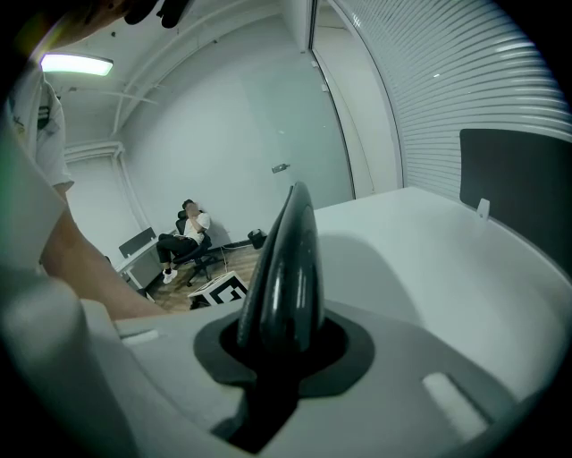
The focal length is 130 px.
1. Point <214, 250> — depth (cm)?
Point <214, 250> sits about 236.7 cm away.
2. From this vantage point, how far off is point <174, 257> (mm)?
Somewhere near 1566 mm.
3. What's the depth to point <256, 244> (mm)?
2064 mm.
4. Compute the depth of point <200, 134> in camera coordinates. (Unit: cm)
The camera is 149.9 cm from point <200, 134>.
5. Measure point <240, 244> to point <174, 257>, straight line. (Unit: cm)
Roughly 105.1 cm.
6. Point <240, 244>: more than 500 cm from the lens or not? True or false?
False
